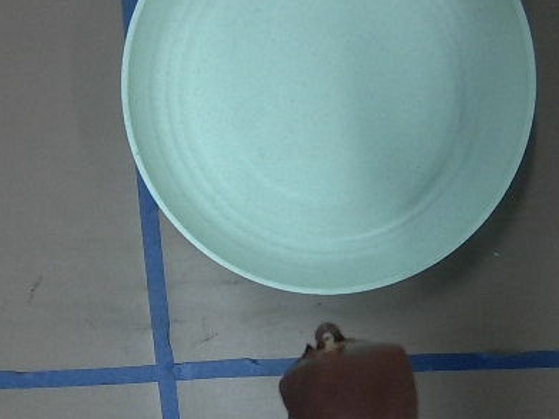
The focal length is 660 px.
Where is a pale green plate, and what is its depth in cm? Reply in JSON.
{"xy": [328, 79], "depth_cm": 33.7}
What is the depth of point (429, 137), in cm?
33.9
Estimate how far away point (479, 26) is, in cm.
32.2
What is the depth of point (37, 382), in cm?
37.6
